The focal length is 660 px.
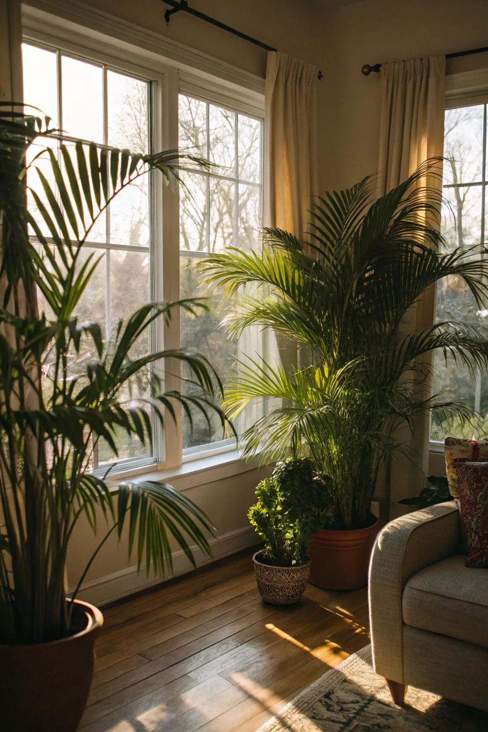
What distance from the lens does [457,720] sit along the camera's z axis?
6.91ft

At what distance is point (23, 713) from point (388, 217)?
8.08ft

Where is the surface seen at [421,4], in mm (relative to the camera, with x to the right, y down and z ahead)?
(980, -1989, 3629)

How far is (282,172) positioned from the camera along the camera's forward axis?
355cm

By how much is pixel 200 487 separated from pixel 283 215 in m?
1.52

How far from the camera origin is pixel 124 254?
303 centimetres

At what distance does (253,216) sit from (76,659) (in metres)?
2.59

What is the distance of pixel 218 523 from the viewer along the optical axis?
3490 millimetres

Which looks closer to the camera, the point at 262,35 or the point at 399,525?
the point at 399,525

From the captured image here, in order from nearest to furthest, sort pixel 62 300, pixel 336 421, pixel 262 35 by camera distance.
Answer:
pixel 62 300 < pixel 336 421 < pixel 262 35

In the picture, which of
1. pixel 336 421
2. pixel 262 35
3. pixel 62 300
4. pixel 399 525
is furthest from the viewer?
pixel 262 35

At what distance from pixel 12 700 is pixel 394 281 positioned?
2.34 metres

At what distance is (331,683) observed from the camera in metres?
2.30

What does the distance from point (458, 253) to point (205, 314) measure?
1438 millimetres

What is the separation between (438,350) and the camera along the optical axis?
12.0 feet

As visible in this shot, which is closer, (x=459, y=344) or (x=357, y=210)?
(x=459, y=344)

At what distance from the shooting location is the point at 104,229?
115 inches

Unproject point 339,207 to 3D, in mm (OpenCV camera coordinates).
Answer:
(568, -946, 3938)

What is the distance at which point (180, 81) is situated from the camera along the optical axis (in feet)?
10.6

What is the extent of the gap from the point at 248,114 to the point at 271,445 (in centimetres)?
190

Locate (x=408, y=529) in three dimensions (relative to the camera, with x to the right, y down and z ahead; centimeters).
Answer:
(55, 55, 222)

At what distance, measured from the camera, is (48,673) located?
70.6 inches
